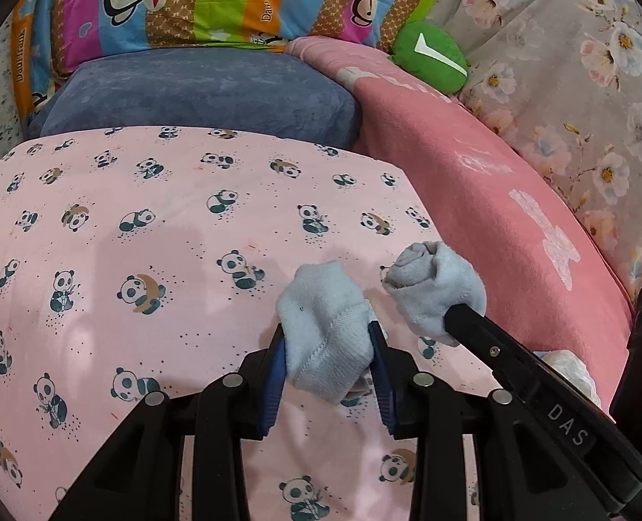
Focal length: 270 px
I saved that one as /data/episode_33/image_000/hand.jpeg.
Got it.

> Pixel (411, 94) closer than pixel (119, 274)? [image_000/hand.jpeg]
no
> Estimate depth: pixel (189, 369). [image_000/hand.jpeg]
Around 14.3 cm.
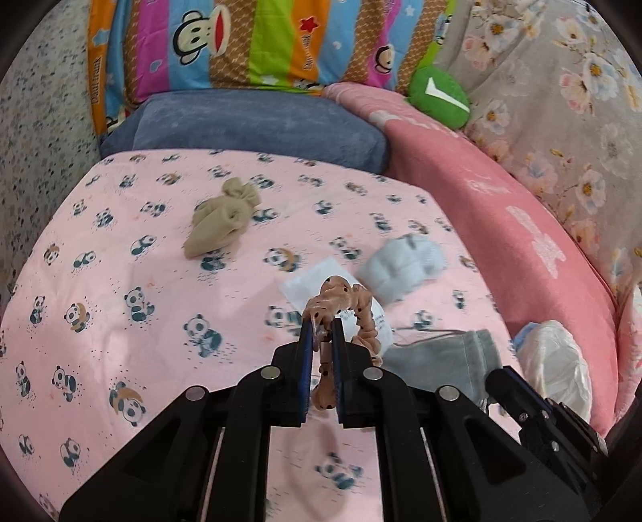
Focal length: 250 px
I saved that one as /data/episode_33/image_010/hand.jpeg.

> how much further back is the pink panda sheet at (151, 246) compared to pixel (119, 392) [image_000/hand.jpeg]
By about 6.4 cm.
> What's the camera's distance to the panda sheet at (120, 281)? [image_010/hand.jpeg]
The camera is 18.3 cm from the panda sheet at (120, 281).
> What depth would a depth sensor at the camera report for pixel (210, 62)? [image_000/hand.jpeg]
It's 49.6 cm away.
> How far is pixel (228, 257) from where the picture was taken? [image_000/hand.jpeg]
That's 19.9 cm.
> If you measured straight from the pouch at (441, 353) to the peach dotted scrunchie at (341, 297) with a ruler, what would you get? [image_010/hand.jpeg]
Roughly 8.6 cm in a straight line.
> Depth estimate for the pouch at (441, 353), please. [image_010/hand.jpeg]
The camera is 15.2 cm from the pouch at (441, 353).
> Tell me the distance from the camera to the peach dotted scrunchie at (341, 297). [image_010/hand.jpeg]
Maybe 14.8 cm.
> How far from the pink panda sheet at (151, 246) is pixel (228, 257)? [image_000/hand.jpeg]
Estimated: 6.5 cm.
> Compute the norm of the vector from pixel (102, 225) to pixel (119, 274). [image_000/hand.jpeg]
5.7 cm
